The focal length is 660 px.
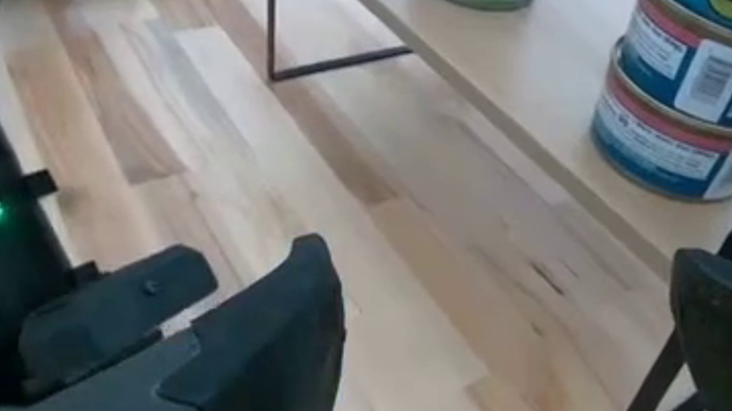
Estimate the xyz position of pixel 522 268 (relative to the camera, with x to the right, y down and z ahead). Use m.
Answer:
(0.108, 0.043, 0.448)

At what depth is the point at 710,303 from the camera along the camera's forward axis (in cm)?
8.9

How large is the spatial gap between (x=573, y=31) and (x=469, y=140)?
6.58 inches

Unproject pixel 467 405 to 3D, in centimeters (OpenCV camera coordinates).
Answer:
(5.7, 11.1, 37.1)

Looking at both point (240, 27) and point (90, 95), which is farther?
point (240, 27)

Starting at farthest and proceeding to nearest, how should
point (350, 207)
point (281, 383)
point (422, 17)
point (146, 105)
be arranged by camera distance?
point (146, 105) → point (350, 207) → point (422, 17) → point (281, 383)

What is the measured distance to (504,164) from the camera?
1.734 feet

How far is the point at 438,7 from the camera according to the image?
39.8cm

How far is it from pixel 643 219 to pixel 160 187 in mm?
326

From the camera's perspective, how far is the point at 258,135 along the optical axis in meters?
0.525

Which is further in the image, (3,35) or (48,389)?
(3,35)

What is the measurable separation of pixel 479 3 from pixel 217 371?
0.369m

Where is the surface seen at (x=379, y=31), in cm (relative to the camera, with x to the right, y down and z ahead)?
(1.5, -17.7, 66.6)

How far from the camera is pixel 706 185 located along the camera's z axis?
27.3cm

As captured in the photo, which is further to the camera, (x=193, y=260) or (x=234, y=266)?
(x=234, y=266)

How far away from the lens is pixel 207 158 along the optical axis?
0.499 m

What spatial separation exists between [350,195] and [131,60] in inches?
9.39

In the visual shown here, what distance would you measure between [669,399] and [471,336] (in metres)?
0.124

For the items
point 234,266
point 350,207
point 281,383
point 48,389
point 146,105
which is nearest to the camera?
point 281,383

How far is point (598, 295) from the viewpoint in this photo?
0.437 m

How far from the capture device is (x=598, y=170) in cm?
29.7

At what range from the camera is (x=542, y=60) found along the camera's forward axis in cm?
36.7

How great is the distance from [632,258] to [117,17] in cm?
49.6
